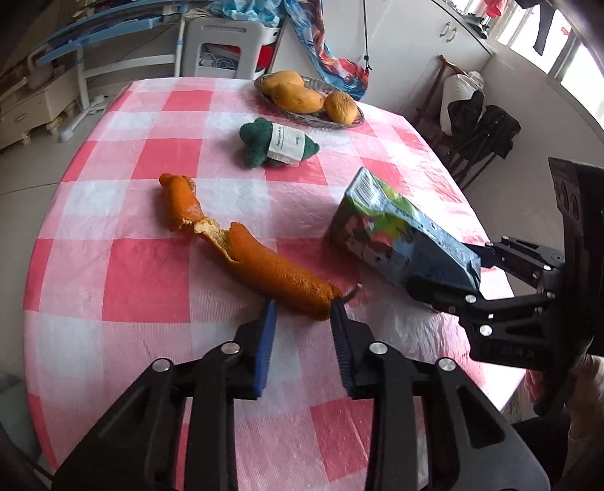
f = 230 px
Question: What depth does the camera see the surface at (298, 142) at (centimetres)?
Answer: 18.4 centimetres

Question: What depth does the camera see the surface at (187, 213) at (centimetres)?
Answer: 12.3 centimetres

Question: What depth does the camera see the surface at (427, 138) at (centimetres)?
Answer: 118.5 centimetres

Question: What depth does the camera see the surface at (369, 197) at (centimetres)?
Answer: 14.2 centimetres

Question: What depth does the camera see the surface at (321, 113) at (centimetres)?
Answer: 26.2 centimetres

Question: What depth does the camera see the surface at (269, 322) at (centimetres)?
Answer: 10.3 centimetres

